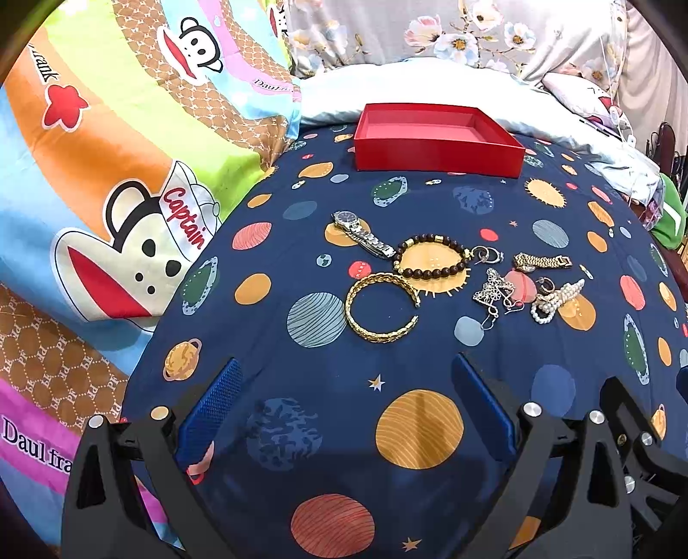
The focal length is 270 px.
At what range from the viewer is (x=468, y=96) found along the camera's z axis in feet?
1.815

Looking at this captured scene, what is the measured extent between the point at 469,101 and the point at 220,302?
69.8 centimetres

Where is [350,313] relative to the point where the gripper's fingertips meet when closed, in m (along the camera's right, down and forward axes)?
(0.005, -0.009, 0.071)

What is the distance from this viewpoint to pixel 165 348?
0.635 feet

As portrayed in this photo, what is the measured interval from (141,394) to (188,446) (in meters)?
0.175

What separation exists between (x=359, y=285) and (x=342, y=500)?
6.36 inches

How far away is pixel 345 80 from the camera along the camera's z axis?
76.9 centimetres

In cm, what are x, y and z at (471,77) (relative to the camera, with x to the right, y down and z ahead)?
(55.3, -87.7, 79.3)

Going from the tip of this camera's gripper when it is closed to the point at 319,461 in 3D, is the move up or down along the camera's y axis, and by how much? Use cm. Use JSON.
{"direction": "down", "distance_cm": 7.6}

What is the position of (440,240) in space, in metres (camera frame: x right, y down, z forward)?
(0.091, -0.037, 0.237)

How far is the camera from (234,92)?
447 mm

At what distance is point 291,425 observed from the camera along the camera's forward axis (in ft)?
0.491

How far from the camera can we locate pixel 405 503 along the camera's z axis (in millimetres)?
109

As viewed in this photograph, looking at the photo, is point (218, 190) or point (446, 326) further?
point (218, 190)

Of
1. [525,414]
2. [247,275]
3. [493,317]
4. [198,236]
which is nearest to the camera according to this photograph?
[525,414]

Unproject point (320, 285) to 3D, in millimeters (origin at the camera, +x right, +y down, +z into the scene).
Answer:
(-20, 5, 222)

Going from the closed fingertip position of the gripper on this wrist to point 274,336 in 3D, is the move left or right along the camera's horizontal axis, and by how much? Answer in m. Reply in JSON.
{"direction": "left", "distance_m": 0.053}

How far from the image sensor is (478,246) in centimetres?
22.4

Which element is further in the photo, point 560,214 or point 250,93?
point 250,93

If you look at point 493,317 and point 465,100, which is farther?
point 465,100

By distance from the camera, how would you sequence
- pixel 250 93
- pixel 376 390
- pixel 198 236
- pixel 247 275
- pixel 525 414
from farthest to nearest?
1. pixel 250 93
2. pixel 198 236
3. pixel 247 275
4. pixel 376 390
5. pixel 525 414

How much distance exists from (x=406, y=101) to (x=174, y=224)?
539 mm

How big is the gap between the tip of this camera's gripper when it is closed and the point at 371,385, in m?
0.051

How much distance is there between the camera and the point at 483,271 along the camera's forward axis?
0.692 feet

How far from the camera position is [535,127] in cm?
41.1

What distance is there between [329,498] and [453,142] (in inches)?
14.95

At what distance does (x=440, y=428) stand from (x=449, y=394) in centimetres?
2.4
